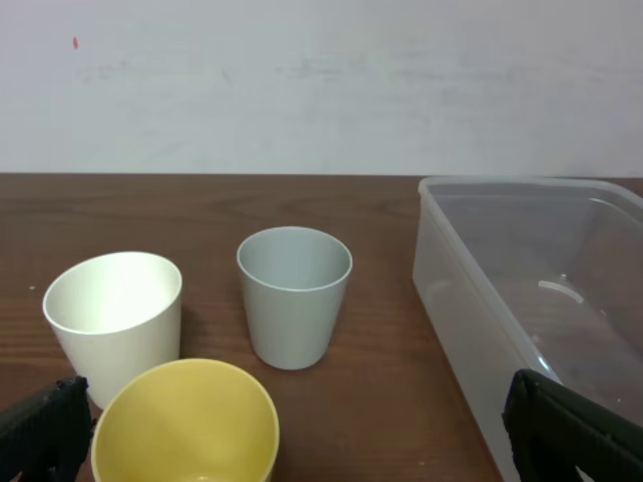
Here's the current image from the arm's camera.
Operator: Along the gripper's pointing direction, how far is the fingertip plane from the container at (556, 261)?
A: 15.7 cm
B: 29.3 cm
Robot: B
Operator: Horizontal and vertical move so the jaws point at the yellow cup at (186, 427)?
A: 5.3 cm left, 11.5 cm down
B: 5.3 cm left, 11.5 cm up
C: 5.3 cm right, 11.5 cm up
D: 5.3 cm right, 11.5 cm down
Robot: A
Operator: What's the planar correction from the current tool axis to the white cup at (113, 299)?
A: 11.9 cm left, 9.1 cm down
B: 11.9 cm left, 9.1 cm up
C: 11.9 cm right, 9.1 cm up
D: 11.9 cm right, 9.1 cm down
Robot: A
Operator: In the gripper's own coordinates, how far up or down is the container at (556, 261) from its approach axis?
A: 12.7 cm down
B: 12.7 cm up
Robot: A
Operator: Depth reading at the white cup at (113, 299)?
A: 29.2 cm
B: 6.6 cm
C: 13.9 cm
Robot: A
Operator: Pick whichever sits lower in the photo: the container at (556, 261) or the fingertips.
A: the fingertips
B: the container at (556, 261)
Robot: A
